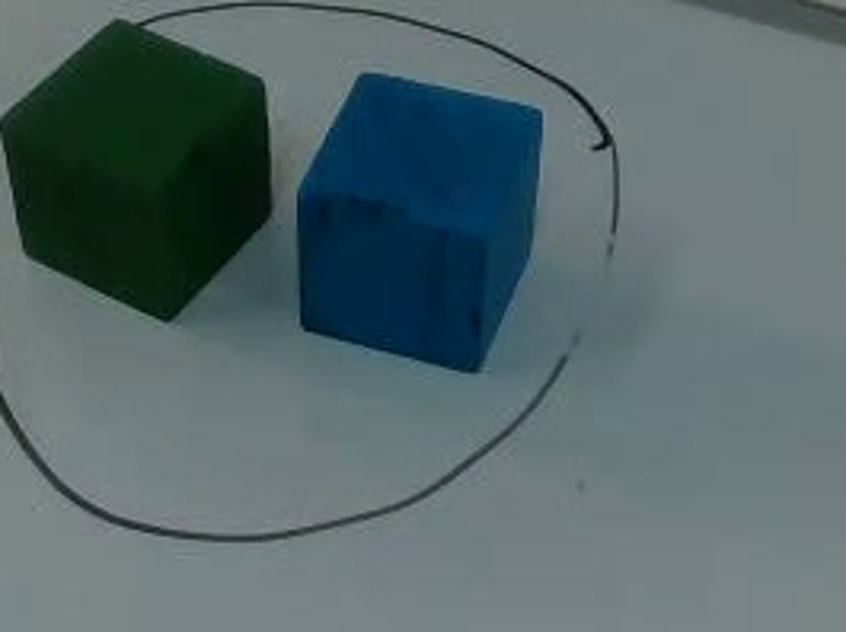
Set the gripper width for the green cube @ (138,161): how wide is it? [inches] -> That'd be about 2.9in.
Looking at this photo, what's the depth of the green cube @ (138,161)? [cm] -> That's 48.2cm.
